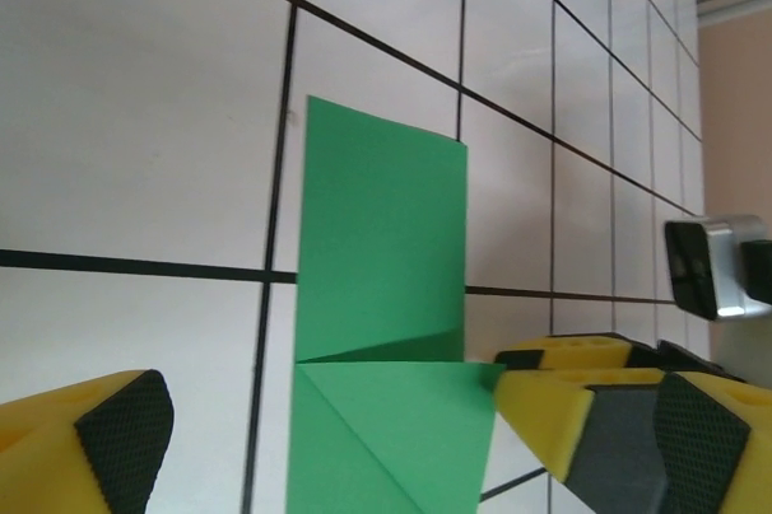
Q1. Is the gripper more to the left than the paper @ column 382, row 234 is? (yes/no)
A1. No.

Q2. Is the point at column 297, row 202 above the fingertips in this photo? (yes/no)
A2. Yes.

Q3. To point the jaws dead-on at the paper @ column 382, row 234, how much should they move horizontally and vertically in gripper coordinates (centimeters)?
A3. You'd move 1.1 cm left and 2.8 cm down.

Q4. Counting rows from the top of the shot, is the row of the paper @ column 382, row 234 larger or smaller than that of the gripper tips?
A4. The row number is smaller for the paper @ column 382, row 234.

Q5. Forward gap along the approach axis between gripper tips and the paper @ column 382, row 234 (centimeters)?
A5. 11.2 cm more.

